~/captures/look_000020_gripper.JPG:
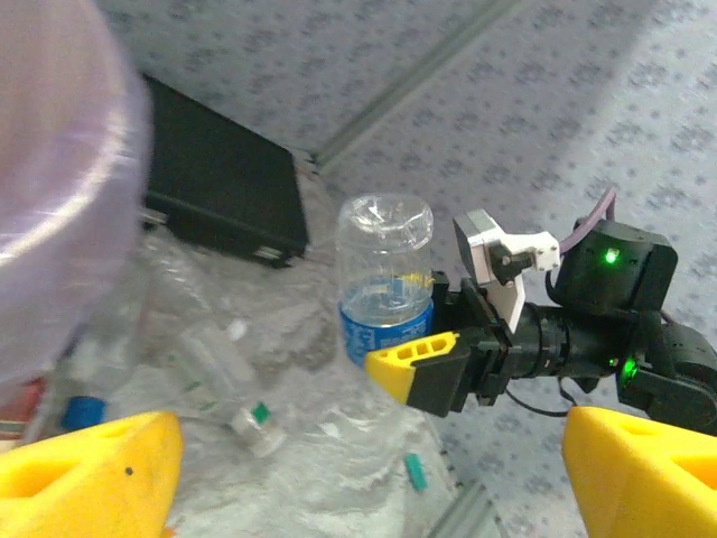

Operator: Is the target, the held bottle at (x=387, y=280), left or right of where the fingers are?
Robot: Right!
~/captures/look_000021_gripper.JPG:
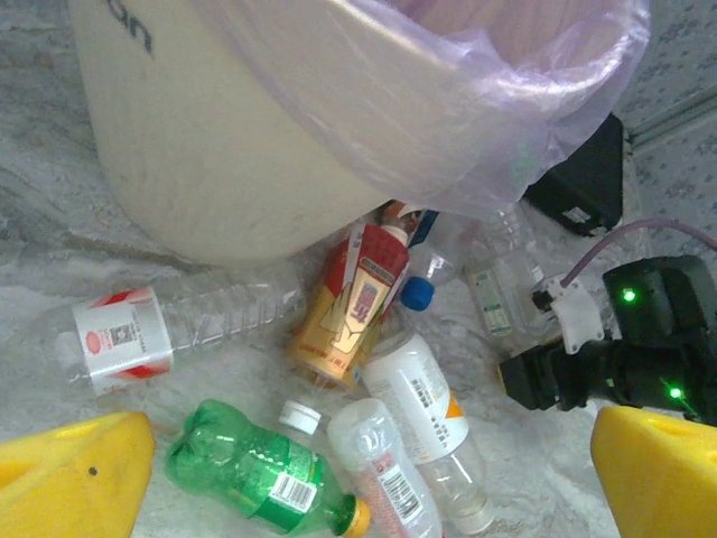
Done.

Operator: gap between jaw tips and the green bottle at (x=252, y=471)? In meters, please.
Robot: Estimated at 0.242 m.
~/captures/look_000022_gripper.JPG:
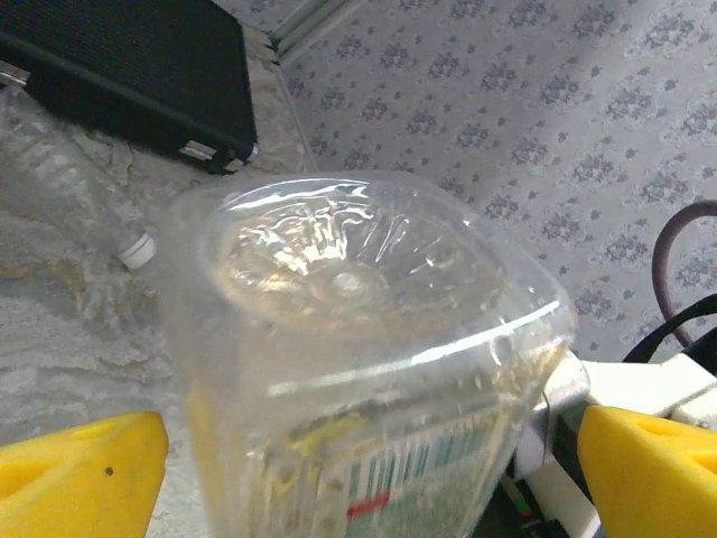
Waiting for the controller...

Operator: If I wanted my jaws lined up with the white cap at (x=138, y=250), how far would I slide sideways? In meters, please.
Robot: Estimate: 0.199 m to the left.
